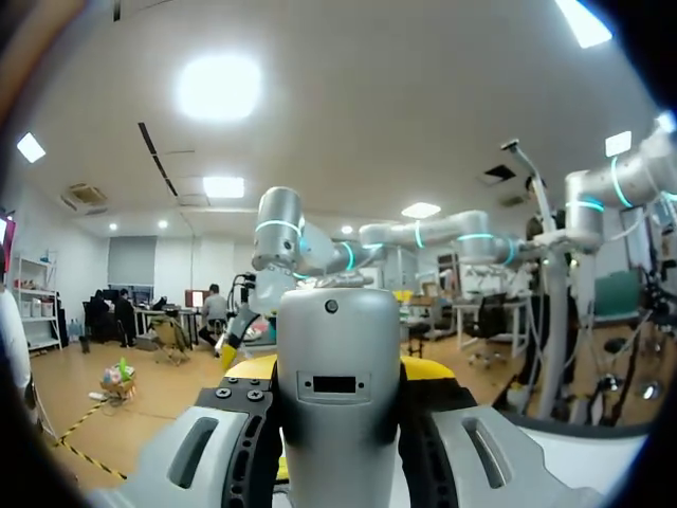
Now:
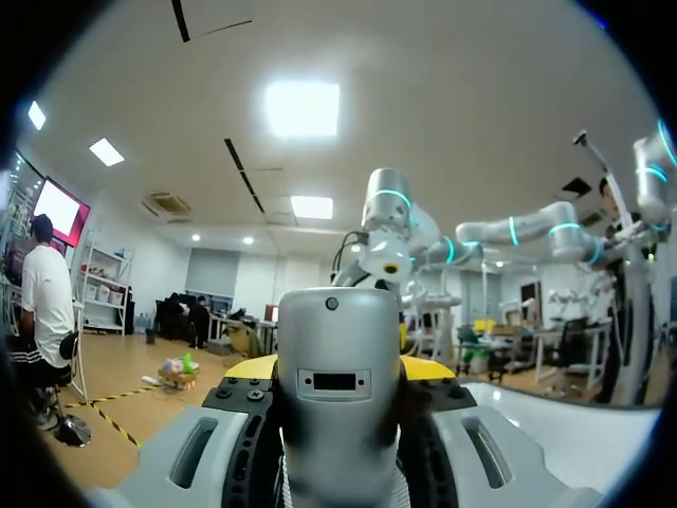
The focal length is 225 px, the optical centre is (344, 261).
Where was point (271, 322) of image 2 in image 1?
[192, 307]
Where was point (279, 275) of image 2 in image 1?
[195, 257]
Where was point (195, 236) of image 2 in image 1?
[112, 225]
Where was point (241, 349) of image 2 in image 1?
[168, 342]
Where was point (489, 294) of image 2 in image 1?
[404, 266]
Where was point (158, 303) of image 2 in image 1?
[85, 304]
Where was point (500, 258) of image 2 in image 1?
hidden
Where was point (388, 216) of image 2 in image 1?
[275, 254]
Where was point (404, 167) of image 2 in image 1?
[318, 147]
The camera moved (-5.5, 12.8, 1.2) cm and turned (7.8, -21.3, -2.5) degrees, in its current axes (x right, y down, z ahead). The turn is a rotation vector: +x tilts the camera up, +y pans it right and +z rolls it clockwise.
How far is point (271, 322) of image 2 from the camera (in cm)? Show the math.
In image 1: (192, 307)
Lens distortion: too large to triangulate
Estimated depth ~ 439.9 cm
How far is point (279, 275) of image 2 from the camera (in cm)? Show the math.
In image 1: (195, 257)
Lens distortion: too large to triangulate
Estimated depth ~ 491.6 cm
